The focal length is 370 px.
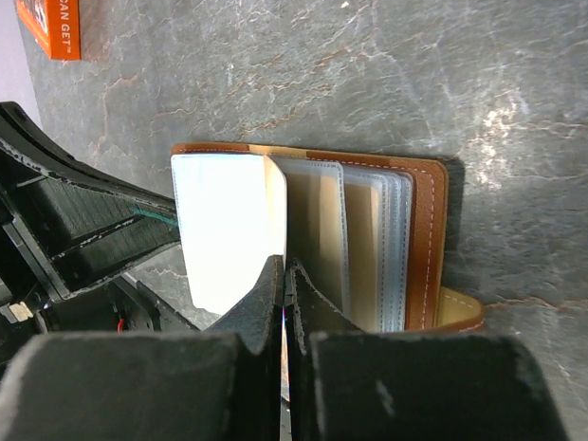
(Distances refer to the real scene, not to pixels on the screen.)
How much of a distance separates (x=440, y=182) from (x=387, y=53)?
46 millimetres

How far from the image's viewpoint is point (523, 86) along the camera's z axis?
0.317ft

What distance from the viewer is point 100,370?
32mm

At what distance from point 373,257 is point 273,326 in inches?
2.14

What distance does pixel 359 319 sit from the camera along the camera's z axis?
13.6 centimetres

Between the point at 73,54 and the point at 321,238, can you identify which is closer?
the point at 321,238

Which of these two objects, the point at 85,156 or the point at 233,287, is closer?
the point at 233,287

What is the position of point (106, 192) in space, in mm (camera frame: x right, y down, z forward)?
(-98, -14, 192)

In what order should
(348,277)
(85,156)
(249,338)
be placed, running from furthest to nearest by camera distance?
(85,156)
(348,277)
(249,338)

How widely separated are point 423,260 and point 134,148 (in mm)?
248

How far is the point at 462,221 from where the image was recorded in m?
0.116

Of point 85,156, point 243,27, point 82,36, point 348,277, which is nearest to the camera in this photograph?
point 348,277

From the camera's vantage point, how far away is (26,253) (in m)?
0.177

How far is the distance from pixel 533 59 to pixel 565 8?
0.011 m

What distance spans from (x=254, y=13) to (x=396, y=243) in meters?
0.116

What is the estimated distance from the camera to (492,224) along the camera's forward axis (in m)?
0.110

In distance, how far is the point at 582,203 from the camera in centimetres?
9.3

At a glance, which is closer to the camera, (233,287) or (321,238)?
(321,238)

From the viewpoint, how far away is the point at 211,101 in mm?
199

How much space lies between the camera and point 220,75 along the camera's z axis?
0.188 metres

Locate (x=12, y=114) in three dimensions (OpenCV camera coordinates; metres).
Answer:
(-0.143, -0.054, 0.186)

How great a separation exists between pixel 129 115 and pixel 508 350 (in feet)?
0.992

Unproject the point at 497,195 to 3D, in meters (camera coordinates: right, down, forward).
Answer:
(0.059, -0.007, 0.107)
